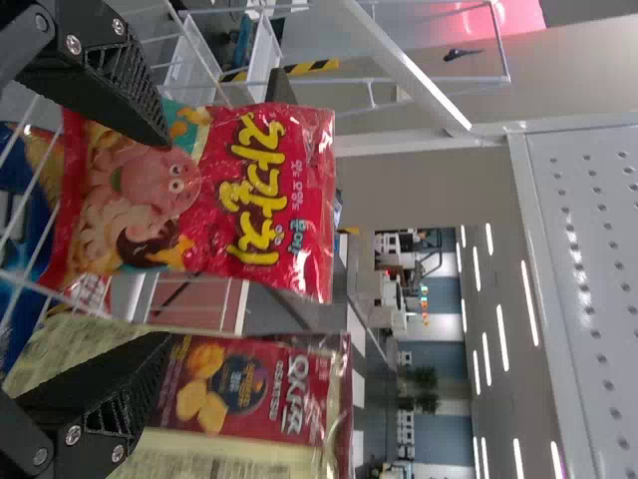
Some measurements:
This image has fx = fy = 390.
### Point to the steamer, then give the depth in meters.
no steamer in this image

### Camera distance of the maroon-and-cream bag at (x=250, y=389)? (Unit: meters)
0.25 m

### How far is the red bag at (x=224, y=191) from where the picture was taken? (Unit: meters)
0.30 m

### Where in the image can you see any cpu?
no cpu in this image

